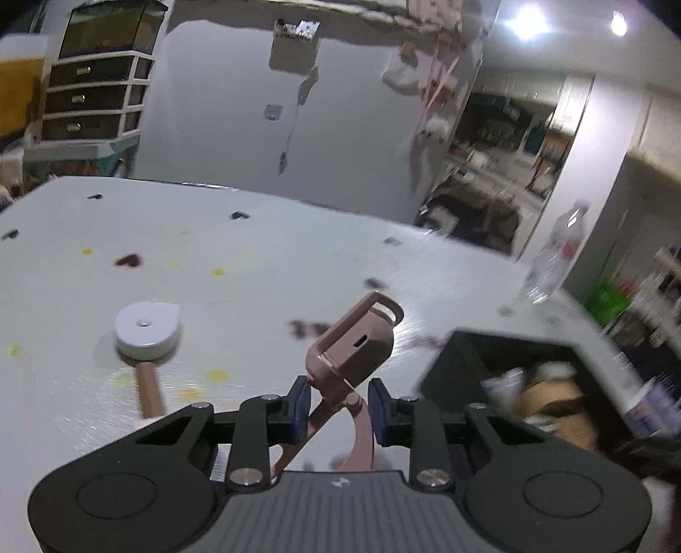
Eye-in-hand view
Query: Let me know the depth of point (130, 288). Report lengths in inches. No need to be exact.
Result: 10
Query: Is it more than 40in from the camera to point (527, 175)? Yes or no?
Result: Yes
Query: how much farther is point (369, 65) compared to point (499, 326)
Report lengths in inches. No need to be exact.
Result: 17
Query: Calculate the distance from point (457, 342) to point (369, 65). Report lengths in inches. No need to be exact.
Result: 42
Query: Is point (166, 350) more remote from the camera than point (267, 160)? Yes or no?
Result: No
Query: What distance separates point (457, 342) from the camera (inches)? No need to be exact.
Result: 9
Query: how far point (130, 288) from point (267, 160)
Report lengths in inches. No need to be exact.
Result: 36
